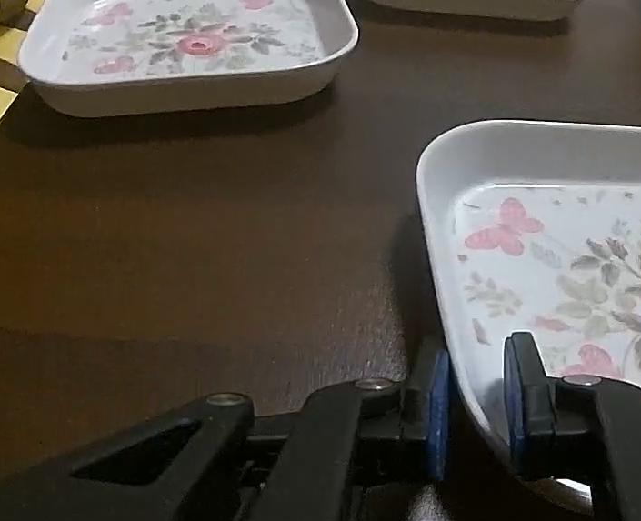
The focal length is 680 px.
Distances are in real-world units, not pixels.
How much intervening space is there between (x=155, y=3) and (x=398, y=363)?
0.258 m

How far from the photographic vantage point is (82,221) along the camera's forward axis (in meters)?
0.210

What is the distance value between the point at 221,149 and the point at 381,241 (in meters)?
0.074

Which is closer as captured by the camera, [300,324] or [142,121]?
[300,324]

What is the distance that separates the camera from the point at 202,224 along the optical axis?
211 mm

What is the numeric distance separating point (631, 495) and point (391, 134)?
201 mm

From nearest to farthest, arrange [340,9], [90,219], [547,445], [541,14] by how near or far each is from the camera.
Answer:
[547,445]
[90,219]
[340,9]
[541,14]

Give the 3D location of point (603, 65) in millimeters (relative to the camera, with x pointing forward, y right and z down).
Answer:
(313, 142, -100)

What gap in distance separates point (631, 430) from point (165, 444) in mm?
64

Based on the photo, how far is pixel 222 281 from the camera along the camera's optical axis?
0.193 m

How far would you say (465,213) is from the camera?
0.214 m

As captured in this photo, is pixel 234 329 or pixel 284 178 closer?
pixel 234 329

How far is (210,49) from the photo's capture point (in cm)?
29.8

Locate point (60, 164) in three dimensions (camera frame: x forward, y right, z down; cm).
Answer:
(23.4, -9.7, -3.2)

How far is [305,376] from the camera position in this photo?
0.168 metres

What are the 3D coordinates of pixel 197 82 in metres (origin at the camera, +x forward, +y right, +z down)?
(0.248, -0.048, -0.065)

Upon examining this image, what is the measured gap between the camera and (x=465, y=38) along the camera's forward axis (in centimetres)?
32.5

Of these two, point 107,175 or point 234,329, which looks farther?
point 107,175

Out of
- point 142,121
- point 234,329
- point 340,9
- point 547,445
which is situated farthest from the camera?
point 340,9

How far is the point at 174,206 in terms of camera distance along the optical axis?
21.7cm

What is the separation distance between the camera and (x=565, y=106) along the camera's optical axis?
27.7cm

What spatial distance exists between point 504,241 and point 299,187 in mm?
70

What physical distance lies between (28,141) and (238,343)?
0.440ft
